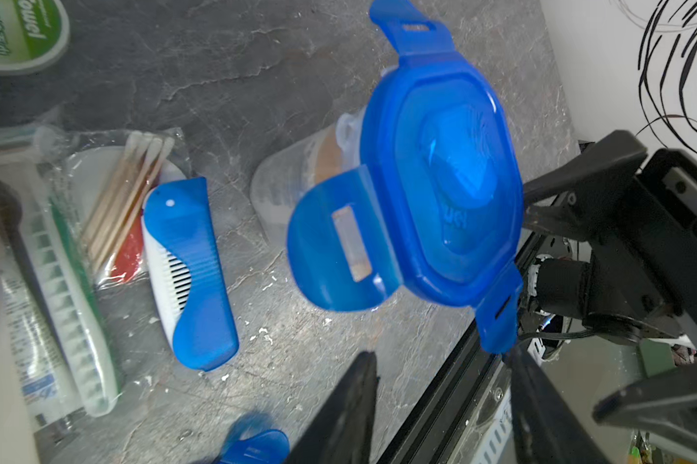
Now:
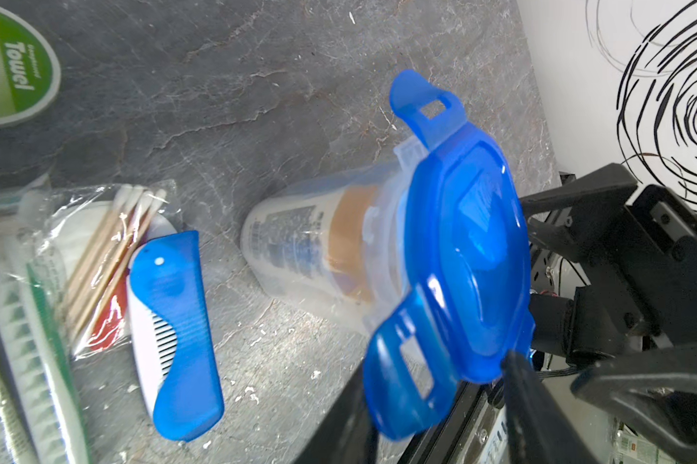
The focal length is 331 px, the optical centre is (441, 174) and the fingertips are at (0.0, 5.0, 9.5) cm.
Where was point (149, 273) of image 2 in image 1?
[161, 214]
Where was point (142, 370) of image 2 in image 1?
[160, 303]
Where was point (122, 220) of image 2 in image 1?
[134, 164]
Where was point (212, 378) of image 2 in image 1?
[226, 315]
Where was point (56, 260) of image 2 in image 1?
[74, 194]
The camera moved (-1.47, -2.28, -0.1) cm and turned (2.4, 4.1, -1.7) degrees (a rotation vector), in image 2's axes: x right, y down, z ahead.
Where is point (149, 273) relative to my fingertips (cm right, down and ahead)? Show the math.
Match in image 1: (161, 214)
Lens distortion: small
Without the rotation = (161, 214) rotated by (-2.4, -4.1, 1.7) degrees = (114, 222)
Parallax in y = 222 − 273 = -51 px
Pixels from centre = 222 − 174 = 48 px
Depth = (focal length × move down − pixels from centre × move ahead) / parallax = (331 × (-2.28) − 48 × (-0.1)) / (-51) = (-754.68 − (-4.8)) / (-51) = -749.88 / (-51) = 14.7 cm
Right of the camera ≈ -13.0 cm
Down from the camera ≈ 4.1 cm
Offset = (right, down, depth) − fingertips = (-13.0, 4.1, 14.7) − (0.0, 5.0, 9.5) = (-13.0, -0.9, 5.2) cm
Is that point where the fingertips would close? no
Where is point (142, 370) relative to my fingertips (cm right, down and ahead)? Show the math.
Match in image 1: (160, 303)
Lens distortion: small
Without the rotation = (160, 303) rotated by (-2.4, -4.1, 1.7) degrees = (106, 319)
Parallax in y = 319 − 370 = -51 px
Pixels from centre = 319 − 174 = 145 px
Depth = (focal length × move down − pixels from centre × move ahead) / parallax = (331 × (-2.28) − 145 × (-0.1)) / (-51) = (-754.68 − (-14.5)) / (-51) = -740.18 / (-51) = 14.5 cm
Right of the camera ≈ -13.2 cm
Down from the camera ≈ 8.1 cm
Offset = (right, down, depth) − fingertips = (-13.2, 8.1, 14.5) − (0.0, 5.0, 9.5) = (-13.2, 3.1, 5.0) cm
Is that point where the fingertips would close? no
